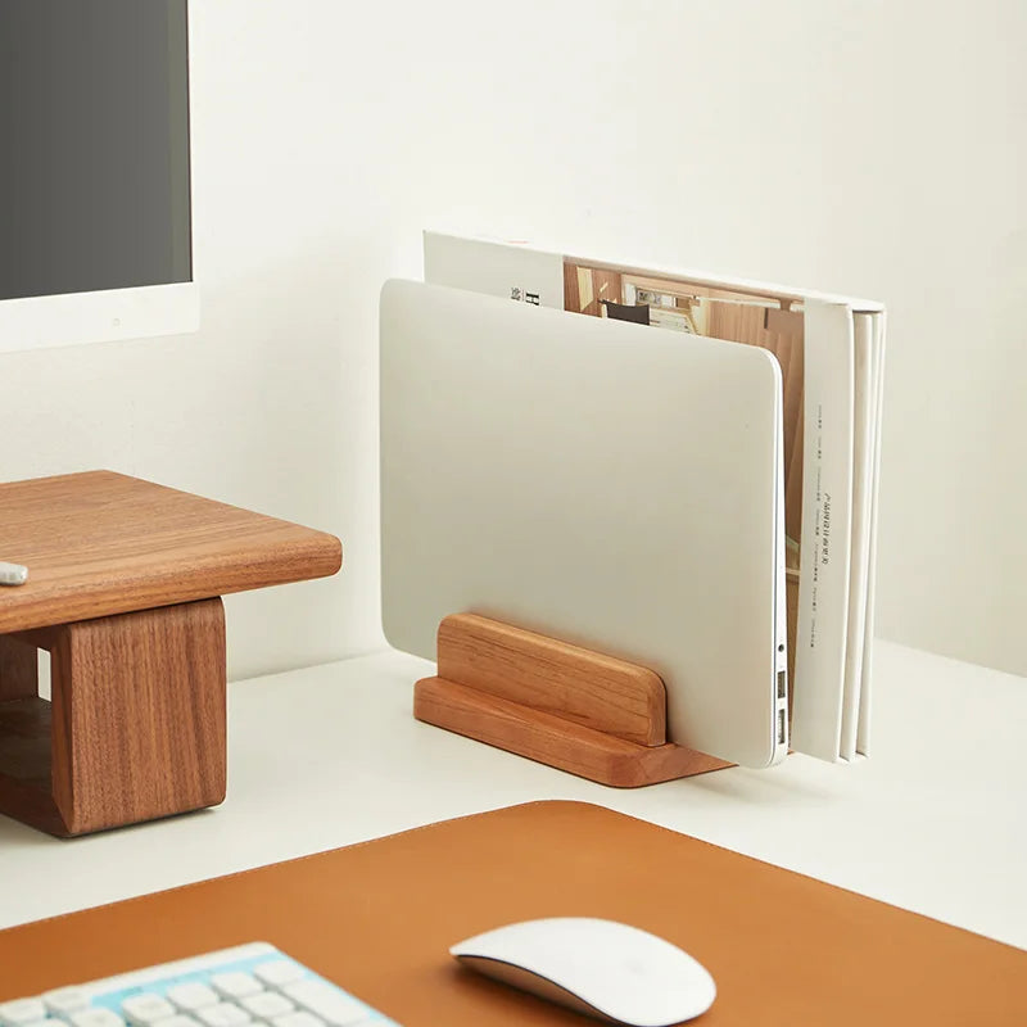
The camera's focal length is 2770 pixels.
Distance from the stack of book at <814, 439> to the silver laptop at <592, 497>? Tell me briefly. approx 0.5 ft
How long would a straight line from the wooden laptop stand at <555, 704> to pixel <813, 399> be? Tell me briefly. About 0.8 ft.
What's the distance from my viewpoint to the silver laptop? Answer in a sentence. It's about 5.2 ft away.
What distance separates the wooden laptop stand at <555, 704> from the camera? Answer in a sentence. I'd say 5.2 ft.
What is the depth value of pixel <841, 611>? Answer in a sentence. The camera is 5.0 ft from pixel <841, 611>.
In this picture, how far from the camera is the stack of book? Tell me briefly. 5.0 ft or so.
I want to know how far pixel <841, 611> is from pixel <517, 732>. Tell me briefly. Straight line: 0.7 ft.
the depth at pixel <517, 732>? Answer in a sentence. I'd say 5.2 ft.
